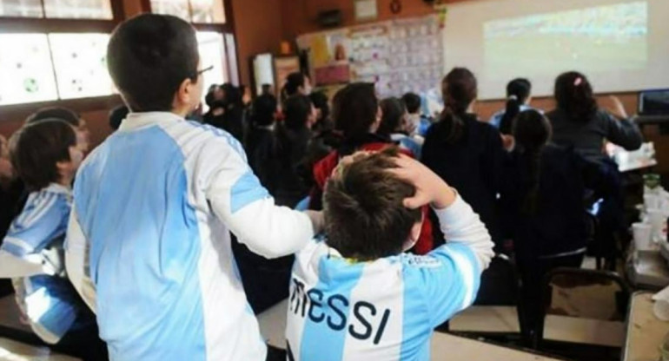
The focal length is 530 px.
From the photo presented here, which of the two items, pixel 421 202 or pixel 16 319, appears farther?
pixel 16 319

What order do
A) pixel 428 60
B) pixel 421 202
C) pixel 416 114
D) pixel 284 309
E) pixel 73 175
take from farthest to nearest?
pixel 428 60, pixel 416 114, pixel 284 309, pixel 73 175, pixel 421 202

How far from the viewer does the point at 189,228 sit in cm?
94

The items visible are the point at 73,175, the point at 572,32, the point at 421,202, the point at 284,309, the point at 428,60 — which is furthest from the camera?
the point at 428,60

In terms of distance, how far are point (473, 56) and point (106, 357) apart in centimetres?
536

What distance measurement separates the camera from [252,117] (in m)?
3.32

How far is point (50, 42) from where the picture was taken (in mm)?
4875

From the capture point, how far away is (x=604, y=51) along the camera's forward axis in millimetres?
5414

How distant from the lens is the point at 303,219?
964mm

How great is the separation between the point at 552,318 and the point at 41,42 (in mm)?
4835

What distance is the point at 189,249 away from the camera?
3.09 feet

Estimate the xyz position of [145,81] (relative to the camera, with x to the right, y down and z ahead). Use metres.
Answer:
(-0.33, -0.17, 0.93)

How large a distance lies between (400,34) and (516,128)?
14.9ft

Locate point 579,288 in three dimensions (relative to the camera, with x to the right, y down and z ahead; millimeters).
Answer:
(954, 422, 2055)

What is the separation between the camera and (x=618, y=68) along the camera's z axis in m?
5.41

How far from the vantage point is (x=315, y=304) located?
94cm

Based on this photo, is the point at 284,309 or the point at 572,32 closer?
the point at 284,309

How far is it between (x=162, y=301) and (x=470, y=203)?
1.55m

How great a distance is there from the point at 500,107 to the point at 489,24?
3.08ft

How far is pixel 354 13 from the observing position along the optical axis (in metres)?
6.88

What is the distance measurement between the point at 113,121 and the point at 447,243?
267cm

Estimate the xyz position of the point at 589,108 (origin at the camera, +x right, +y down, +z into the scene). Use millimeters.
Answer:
(1355, -381, 2801)

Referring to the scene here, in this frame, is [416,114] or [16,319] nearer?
[16,319]
